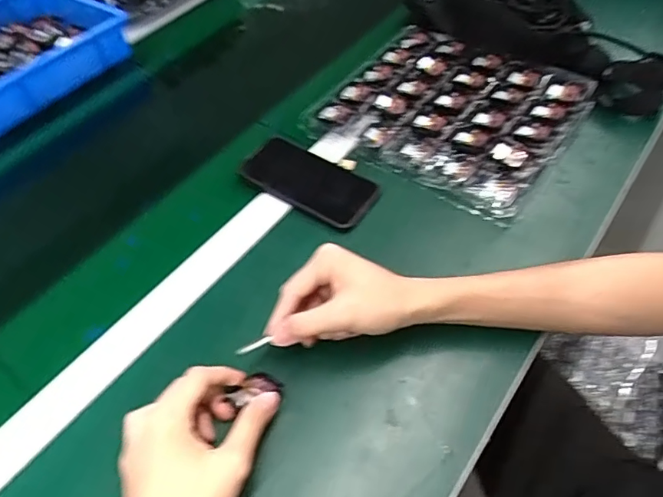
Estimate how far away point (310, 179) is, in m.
0.601
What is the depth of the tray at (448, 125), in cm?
65.0
